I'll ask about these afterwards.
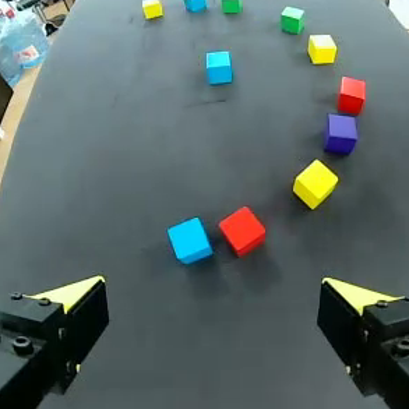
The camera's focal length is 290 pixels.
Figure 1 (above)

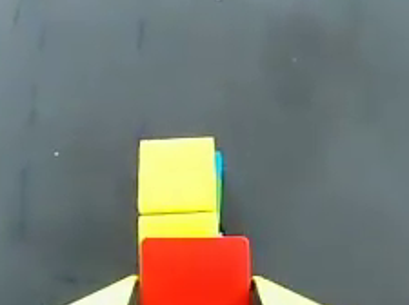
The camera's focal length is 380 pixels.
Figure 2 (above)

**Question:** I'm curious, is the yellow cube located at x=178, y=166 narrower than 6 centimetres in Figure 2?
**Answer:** Yes.

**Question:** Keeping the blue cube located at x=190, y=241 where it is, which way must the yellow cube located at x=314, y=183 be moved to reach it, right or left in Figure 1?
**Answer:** Left.

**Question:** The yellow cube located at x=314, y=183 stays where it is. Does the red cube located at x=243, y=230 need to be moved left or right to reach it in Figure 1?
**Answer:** Right.

